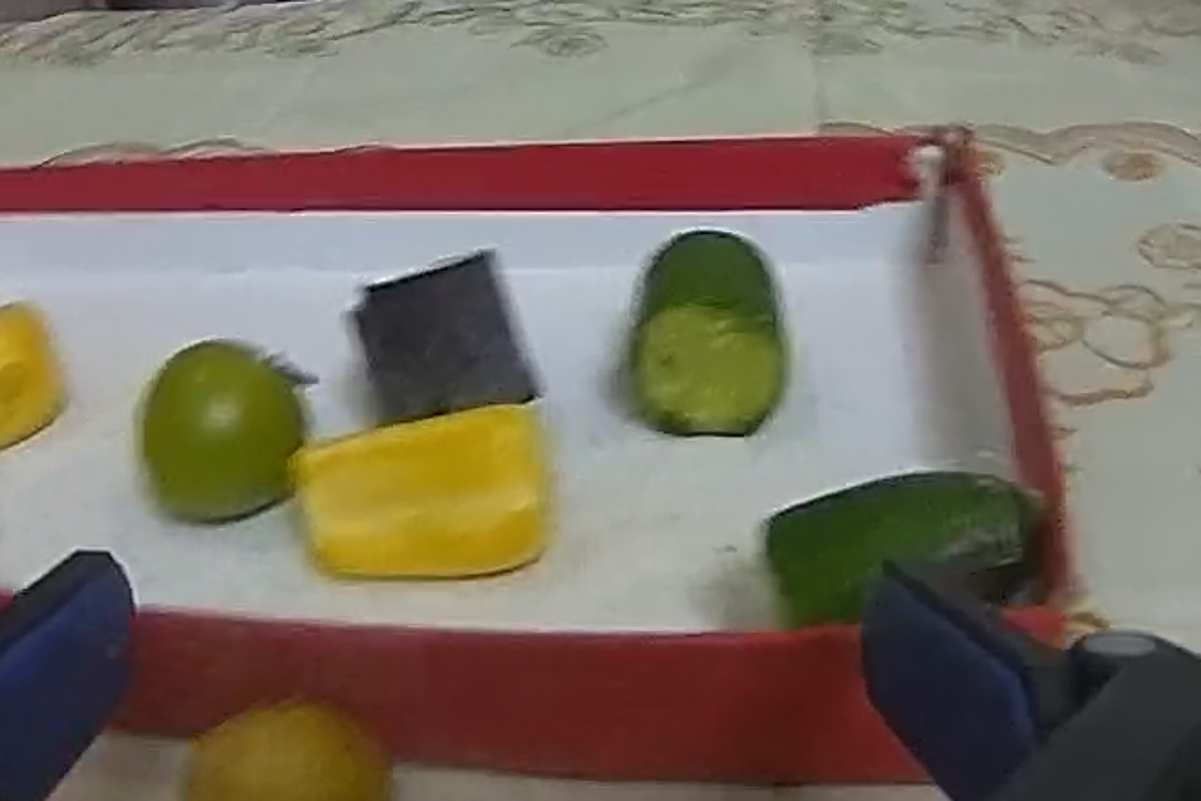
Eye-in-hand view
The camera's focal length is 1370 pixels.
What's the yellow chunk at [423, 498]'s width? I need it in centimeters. Around 3.0 centimeters across.
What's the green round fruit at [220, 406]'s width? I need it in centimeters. Around 3.4 centimeters across.
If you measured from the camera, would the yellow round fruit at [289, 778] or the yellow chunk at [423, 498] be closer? That's the yellow round fruit.
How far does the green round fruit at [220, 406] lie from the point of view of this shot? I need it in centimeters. That's 26.5 centimeters.
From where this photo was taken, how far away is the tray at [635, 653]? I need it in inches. Depth: 7.2 inches.
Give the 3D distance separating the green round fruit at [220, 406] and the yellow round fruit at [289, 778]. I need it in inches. Approximately 3.9 inches.
